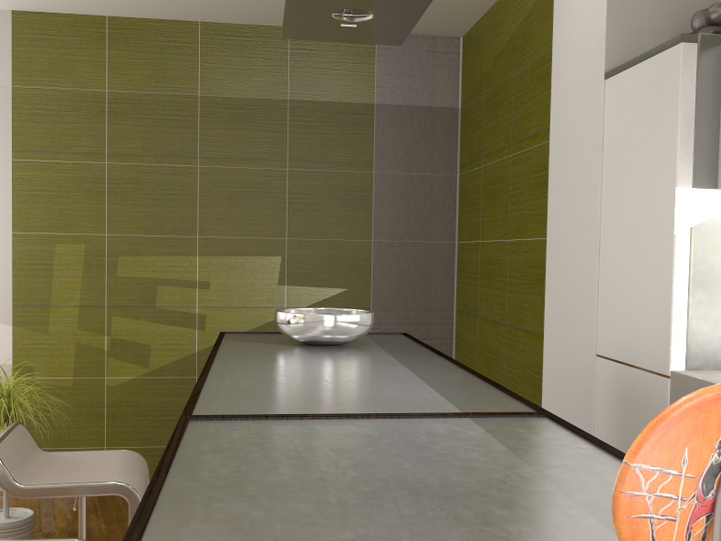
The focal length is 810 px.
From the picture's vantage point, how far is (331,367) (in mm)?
2041

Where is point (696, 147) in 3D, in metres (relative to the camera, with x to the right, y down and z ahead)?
(1.00, -0.37, 2.40)

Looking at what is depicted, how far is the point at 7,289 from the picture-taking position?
4.69 meters

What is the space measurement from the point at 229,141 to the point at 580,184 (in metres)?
2.40

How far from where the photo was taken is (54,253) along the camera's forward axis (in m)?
4.71

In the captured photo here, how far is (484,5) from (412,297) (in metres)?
1.74

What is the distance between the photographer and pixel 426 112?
16.3 ft

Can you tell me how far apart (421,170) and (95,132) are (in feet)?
6.32

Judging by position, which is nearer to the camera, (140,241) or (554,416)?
(554,416)

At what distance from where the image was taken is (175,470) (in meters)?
1.06

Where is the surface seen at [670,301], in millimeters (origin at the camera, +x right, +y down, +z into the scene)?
(931, 93, 2411)

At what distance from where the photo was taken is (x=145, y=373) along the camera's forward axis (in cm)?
479

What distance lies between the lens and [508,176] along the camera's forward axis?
400cm

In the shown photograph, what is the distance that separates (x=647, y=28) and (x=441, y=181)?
2.15 m

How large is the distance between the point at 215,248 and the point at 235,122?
2.47ft

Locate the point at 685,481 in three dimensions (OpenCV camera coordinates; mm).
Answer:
(256, 166, 629)

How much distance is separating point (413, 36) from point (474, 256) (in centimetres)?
142

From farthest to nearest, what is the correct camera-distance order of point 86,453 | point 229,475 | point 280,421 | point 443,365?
point 86,453, point 443,365, point 280,421, point 229,475

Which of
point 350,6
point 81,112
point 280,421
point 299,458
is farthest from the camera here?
point 81,112

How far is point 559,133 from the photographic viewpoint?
3.34 metres

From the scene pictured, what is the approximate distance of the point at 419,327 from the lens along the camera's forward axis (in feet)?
16.4

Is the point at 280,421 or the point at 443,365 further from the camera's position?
the point at 443,365

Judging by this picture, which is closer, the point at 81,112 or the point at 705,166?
the point at 705,166
